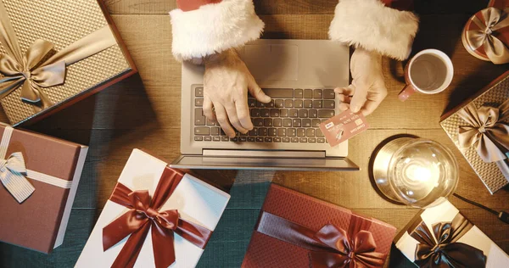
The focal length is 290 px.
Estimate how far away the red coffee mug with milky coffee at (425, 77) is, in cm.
75.9
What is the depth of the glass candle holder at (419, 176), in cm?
77.1
